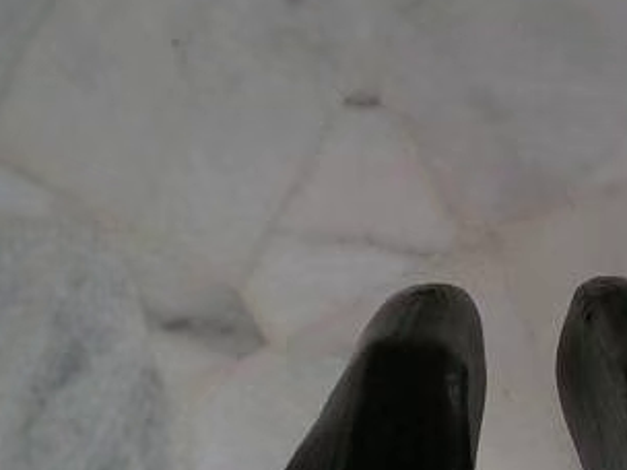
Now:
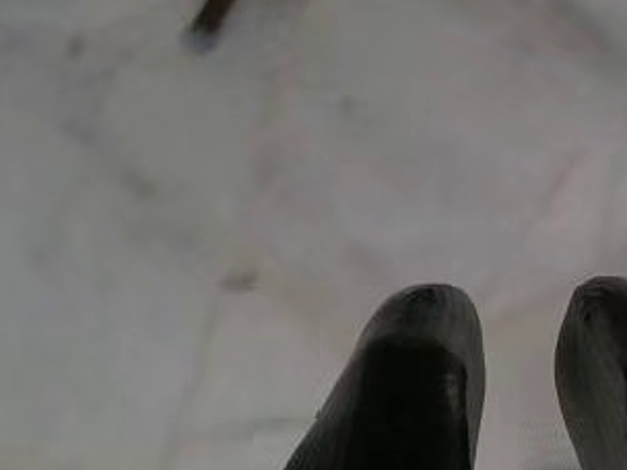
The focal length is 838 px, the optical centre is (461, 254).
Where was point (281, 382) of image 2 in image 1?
[382, 202]
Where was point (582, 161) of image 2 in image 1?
out of view
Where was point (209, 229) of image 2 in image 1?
[344, 46]
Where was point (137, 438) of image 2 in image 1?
[233, 225]
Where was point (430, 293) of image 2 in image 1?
on the gripper
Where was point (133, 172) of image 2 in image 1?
out of view
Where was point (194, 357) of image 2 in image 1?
[304, 162]
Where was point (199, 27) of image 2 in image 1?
out of view
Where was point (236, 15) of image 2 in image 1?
out of view
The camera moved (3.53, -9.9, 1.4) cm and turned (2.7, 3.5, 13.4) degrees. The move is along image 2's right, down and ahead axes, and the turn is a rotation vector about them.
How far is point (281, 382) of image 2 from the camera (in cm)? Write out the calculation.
Match in image 1: (382, 202)
Lens distortion: small
Corrected for the turn = (382, 202) rotated by (-2.7, -3.5, -13.4) degrees = (325, 267)
Disparity in y = 267 - 382 = -115 px
Pixels from centre = 267 - 254 = 13 px
Depth = (focal length * move down - pixels from centre * move ahead) / disparity = (838 * (-9.9) - 13 * 1.4) / (-115) = (-8296.2 - 18.2) / (-115) = -8314.4 / (-115) = 72.3 cm
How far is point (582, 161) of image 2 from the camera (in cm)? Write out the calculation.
Match in image 1: out of view, so can't triangulate
Estimated depth ~ 70.5 cm
